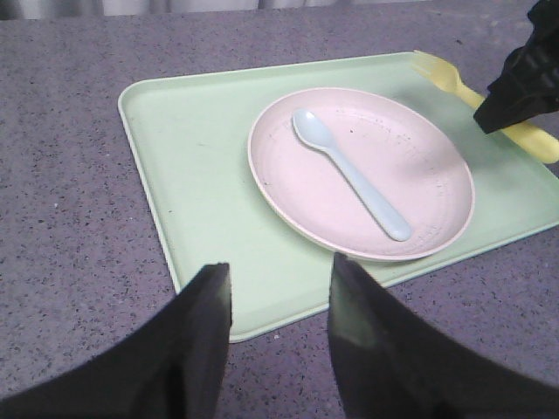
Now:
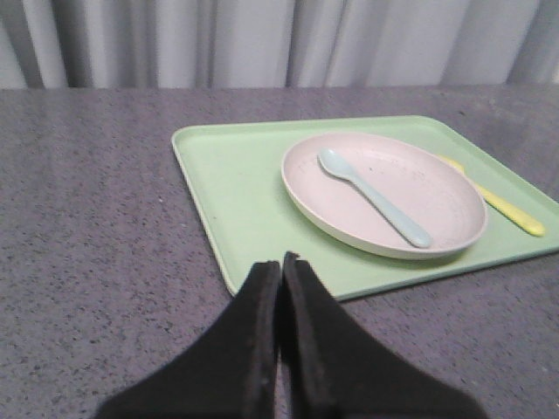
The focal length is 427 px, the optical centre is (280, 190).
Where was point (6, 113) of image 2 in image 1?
out of view
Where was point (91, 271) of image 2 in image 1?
[26, 296]
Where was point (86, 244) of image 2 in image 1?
[18, 258]
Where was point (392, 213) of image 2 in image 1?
[371, 197]
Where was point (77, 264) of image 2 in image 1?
[9, 287]
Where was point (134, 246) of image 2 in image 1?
[75, 257]
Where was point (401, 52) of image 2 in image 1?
out of view
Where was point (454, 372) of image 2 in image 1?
hidden
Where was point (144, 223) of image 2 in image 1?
[87, 222]
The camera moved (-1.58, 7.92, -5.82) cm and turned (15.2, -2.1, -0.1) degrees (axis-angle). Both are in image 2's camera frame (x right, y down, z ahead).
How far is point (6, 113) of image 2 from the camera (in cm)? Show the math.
In image 1: out of view, so can't triangulate
Depth: about 48.0 cm
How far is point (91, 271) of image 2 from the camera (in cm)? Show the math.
In image 1: (26, 296)
Lens distortion: small
With the camera's turn undone = (26, 296) rotated by (-15.2, 2.1, 0.1) degrees = (20, 423)
Parallax in y = 423 - 271 = 152 px
Pixels from centre = 423 - 190 = 233 px
Depth = (focal length * move down - pixels from centre * move ahead) / parallax = (427 * 7.92 - 233 * (-5.82)) / 152 = (3381.84 - (-1356.06)) / 152 = 4737.9 / 152 = 31.2 cm
